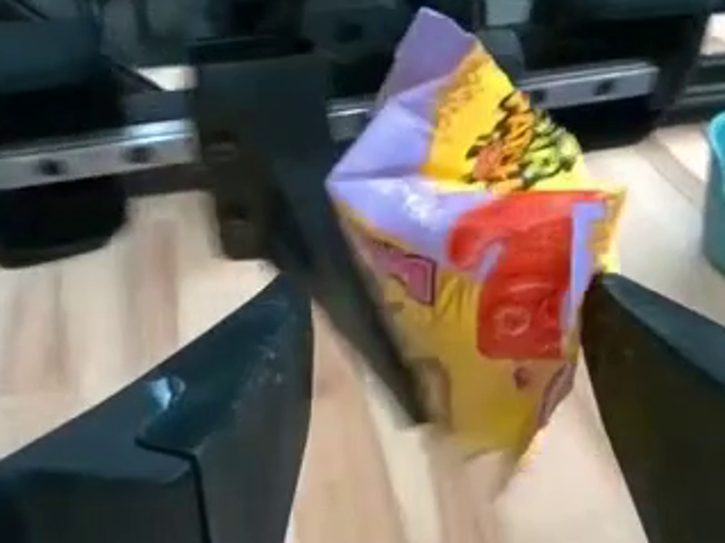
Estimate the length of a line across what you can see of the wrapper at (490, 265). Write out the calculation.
True size ≈ 4.3 cm
Edge pixels: (361, 134), (576, 353)
Size in pixels = √((576 − 361)² + (353 − 134)²) = 307 px
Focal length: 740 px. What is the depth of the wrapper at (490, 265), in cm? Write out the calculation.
Depth = focal length × true size ÷ size in pixels = 740 × 4.3 ÷ 307 = 10.4 cm
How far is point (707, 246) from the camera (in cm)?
42.9
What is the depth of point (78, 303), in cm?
40.5
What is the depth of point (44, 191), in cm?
17.8
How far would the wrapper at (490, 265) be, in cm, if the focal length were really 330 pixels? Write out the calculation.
Depth = focal length × true size ÷ size in pixels = 330 × 4.3 ÷ 307 = 4.6 cm
